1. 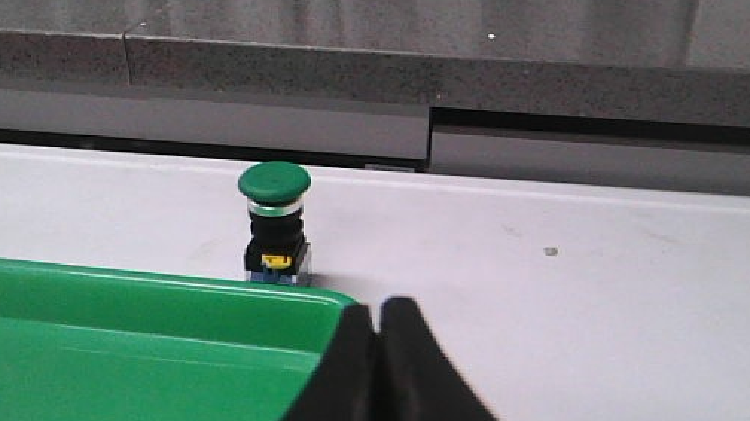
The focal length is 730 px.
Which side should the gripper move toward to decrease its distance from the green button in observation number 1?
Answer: Left
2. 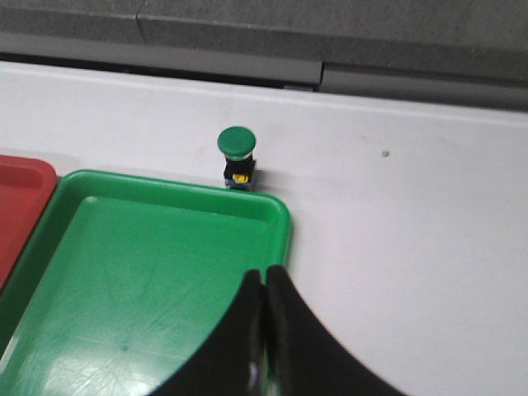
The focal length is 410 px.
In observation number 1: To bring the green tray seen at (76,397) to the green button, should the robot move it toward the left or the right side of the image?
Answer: Right
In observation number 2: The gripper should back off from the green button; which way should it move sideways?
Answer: Right
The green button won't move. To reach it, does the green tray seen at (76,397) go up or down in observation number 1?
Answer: Up
